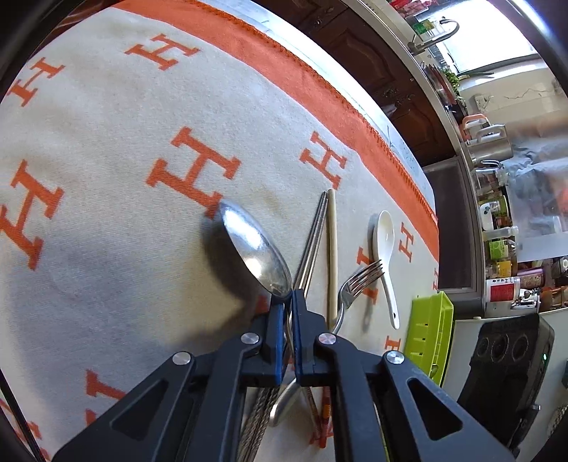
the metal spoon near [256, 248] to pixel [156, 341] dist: 7 centimetres
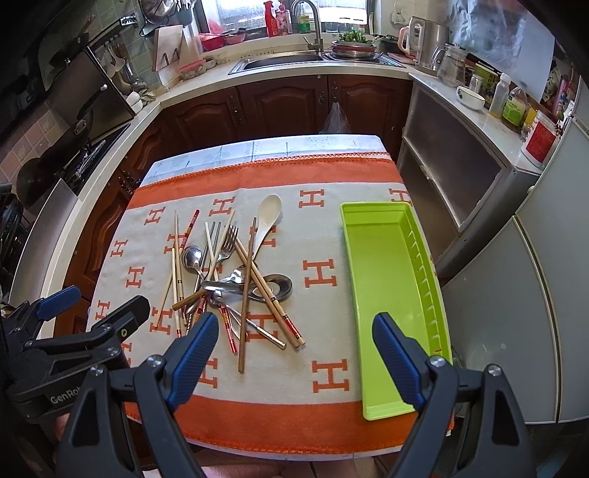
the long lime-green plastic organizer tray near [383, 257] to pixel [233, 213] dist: 27 centimetres
